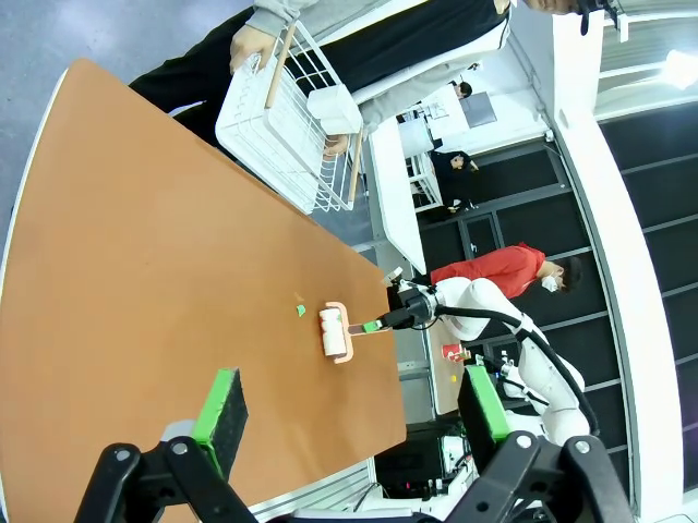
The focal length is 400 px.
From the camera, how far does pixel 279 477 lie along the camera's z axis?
57.2 centimetres

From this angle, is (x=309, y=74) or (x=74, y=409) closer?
(x=74, y=409)

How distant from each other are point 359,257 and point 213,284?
62.8 centimetres

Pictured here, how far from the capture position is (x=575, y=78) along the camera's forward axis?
2582mm

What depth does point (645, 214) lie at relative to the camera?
2.645 meters

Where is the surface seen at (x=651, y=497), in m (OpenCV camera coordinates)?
(2.468, 1.876, 2.114)

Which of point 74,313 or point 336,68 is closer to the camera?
point 74,313

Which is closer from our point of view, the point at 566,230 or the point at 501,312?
the point at 501,312

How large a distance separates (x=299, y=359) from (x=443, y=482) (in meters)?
1.087

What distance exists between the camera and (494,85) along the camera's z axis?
3347 millimetres

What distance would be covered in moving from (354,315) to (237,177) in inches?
19.00

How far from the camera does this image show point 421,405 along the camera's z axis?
160.1cm

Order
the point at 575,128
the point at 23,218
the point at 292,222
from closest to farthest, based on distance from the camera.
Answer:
the point at 23,218, the point at 292,222, the point at 575,128

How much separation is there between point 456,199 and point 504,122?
879mm

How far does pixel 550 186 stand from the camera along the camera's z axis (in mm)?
3126

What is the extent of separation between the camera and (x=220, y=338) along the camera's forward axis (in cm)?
55.1

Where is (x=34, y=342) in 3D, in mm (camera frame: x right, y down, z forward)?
(-304, 73, 291)

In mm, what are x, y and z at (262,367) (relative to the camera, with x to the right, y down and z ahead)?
(-141, 164, 620)

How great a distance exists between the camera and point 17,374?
26.5 centimetres

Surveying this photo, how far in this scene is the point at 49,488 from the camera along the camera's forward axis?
0.824 ft

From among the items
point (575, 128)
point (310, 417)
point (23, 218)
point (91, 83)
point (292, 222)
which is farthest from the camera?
point (575, 128)

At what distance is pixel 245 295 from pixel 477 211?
3.064 metres

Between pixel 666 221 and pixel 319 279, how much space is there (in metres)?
3.246
